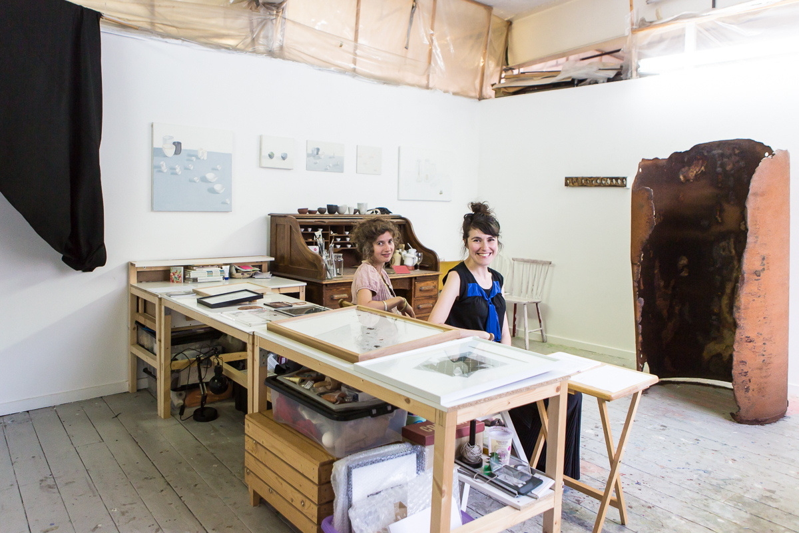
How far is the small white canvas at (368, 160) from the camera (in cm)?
519.5
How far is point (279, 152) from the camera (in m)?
4.551
